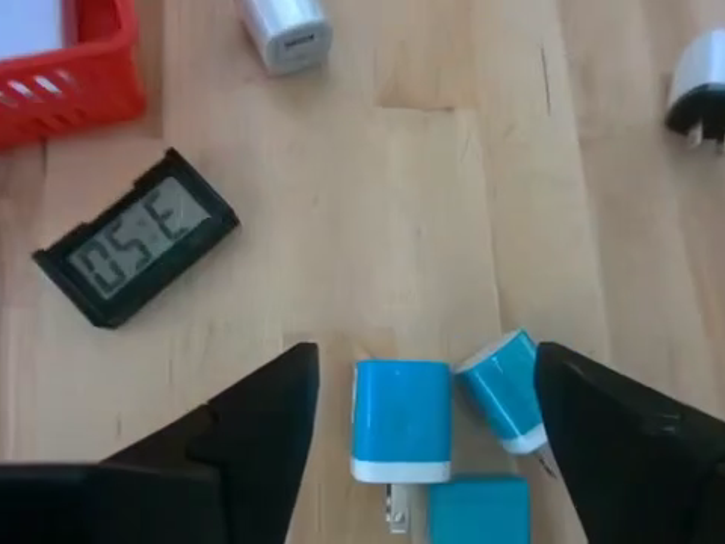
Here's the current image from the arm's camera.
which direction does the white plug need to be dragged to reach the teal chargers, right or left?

Left.

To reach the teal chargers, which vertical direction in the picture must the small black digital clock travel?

Down.

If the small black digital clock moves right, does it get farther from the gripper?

Nope.

